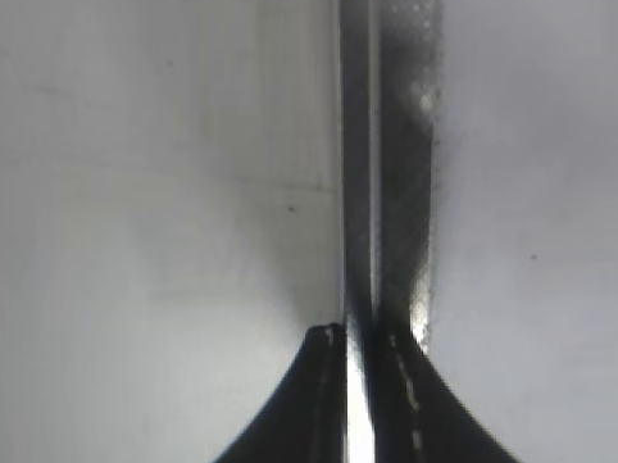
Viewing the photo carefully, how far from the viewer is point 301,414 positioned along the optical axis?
0.086 meters

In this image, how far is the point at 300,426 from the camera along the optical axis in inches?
3.29

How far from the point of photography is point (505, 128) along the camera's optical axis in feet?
0.353

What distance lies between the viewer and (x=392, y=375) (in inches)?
3.78

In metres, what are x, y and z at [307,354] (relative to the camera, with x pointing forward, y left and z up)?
(0.104, 0.000, -0.020)

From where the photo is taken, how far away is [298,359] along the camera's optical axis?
10.3 centimetres

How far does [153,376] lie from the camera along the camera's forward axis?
0.113 metres

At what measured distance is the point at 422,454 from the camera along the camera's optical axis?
0.076 metres

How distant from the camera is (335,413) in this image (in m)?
0.086

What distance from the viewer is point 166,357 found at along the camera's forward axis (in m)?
0.112
